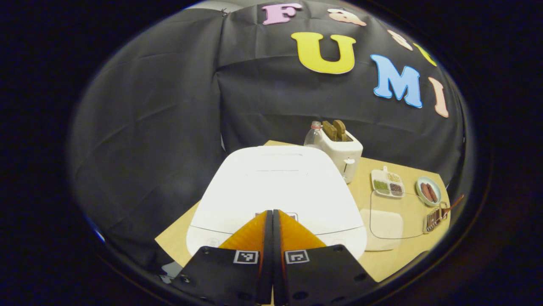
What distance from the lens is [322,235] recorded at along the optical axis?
0.127 metres

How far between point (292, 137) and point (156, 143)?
802 millimetres

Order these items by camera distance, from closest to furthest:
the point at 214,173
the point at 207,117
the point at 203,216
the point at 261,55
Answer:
the point at 203,216, the point at 261,55, the point at 207,117, the point at 214,173

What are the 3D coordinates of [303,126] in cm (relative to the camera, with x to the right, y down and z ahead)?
(18.9, -18.8, 77.4)

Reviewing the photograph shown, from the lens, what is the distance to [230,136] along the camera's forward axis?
3.264ft

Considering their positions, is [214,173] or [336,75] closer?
[336,75]

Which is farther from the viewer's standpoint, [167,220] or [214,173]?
[214,173]

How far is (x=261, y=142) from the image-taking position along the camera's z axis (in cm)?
94.5

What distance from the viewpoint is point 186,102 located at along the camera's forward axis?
62.1 centimetres

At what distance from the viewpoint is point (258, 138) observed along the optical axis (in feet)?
3.057

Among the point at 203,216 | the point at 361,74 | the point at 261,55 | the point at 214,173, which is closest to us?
the point at 203,216

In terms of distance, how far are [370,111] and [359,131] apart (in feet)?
0.532

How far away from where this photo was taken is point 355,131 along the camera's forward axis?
67.5 cm

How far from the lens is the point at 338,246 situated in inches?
2.55

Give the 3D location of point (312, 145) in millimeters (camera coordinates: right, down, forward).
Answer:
(153, -38, 485)

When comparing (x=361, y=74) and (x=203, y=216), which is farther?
(x=361, y=74)

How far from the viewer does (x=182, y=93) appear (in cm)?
57.3

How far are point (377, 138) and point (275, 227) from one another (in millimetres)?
846

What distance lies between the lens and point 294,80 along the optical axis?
63.1 centimetres

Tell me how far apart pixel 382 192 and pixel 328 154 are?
29.4cm

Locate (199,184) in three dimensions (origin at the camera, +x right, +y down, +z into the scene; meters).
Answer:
(-0.506, 0.240, 0.828)

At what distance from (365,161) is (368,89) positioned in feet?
1.452

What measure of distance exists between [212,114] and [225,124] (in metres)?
0.141
